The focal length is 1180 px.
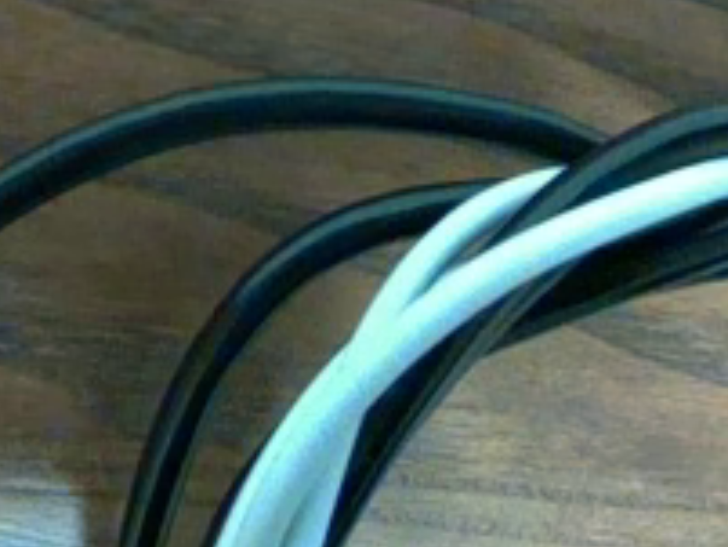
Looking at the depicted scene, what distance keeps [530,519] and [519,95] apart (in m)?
0.04

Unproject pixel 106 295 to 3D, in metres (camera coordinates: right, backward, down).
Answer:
(-0.025, -0.113, 0.002)

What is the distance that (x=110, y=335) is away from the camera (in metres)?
0.11

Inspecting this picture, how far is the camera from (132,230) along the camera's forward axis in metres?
0.11

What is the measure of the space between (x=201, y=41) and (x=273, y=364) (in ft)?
0.11

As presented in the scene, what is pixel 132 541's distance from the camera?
0.363 feet

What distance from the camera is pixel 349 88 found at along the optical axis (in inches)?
4.43

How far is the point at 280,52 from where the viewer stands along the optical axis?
11.5 centimetres

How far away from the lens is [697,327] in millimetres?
133

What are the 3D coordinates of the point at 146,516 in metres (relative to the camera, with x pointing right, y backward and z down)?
(-0.021, -0.111, 0.023)

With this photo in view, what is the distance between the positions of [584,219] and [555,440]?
1.43 inches

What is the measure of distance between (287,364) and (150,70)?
0.03 m

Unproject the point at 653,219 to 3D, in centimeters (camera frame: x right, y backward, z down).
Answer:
(2.4, -10.4, -0.5)

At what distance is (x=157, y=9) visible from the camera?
111 mm

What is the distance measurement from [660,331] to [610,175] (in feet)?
0.11

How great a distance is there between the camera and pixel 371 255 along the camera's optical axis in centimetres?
12.1

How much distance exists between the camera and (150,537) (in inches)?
4.36
